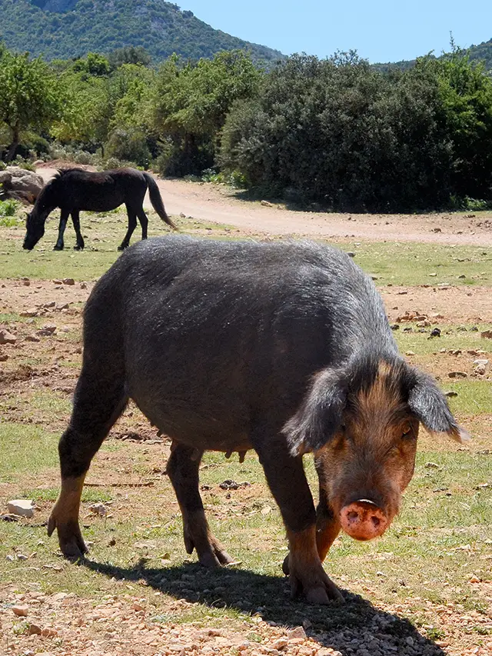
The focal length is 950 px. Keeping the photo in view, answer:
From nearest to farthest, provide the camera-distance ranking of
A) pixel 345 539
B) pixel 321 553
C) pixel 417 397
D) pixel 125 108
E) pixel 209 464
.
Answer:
1. pixel 417 397
2. pixel 321 553
3. pixel 345 539
4. pixel 209 464
5. pixel 125 108

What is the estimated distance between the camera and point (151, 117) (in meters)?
54.4

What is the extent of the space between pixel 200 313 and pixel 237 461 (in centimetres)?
324

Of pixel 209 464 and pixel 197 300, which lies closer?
pixel 197 300

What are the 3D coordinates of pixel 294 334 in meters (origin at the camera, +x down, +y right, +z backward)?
(0.03, 0.24, -4.79)

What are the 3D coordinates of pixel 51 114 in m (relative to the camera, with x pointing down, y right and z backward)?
(-11.24, -10.21, -50.16)

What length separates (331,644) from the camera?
4.17 meters

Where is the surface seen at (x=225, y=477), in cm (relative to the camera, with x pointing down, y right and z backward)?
(123, -17, -784)

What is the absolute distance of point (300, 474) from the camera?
15.5 ft

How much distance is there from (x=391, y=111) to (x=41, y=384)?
92.4ft

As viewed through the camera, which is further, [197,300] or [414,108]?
[414,108]

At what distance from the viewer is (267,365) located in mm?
4887

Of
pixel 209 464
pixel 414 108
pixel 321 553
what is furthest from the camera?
pixel 414 108

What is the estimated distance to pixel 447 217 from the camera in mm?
31719

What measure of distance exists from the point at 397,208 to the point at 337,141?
3.75 meters

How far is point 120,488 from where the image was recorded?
25.0ft

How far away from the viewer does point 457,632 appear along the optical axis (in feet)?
14.4

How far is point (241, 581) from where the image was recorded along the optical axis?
516 centimetres

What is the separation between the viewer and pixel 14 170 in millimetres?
31562

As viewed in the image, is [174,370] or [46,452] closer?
[174,370]

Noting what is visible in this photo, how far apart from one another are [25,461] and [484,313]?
8265 millimetres

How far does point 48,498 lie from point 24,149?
5799 cm

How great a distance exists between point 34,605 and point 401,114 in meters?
33.5
